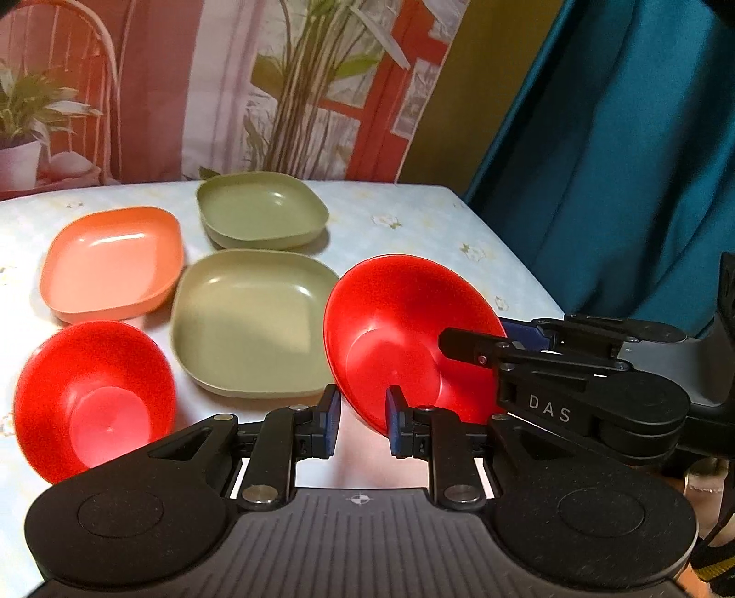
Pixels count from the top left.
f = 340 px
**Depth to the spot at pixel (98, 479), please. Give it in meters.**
0.05

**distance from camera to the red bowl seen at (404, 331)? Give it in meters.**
0.19

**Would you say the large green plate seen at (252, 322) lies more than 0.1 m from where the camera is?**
Yes.

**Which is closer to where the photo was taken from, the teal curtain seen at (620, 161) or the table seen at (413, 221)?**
teal curtain

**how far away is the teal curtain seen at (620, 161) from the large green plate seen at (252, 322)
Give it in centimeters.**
46

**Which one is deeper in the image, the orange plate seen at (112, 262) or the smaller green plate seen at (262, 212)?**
smaller green plate

